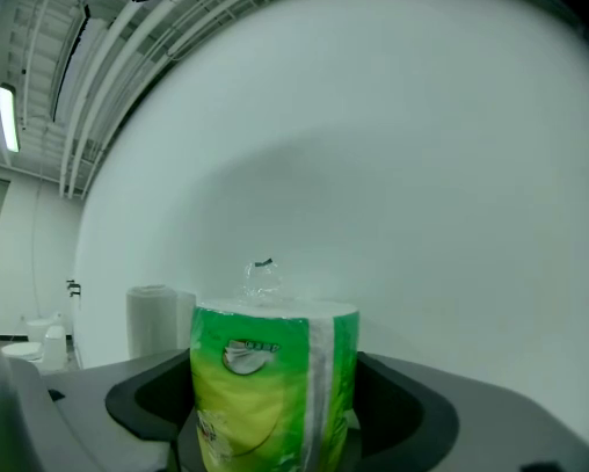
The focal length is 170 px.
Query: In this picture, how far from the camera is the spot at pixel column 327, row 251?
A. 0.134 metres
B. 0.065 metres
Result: A.
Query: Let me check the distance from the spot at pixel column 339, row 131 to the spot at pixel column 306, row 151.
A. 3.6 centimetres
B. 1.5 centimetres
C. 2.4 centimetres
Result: A.
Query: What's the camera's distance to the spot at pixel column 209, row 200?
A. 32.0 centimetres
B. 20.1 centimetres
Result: B.
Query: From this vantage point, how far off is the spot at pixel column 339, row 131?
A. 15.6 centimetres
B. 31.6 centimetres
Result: A.
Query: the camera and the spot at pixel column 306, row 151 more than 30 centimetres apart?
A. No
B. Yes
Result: A.
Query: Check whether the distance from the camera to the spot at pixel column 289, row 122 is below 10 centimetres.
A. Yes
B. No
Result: B.
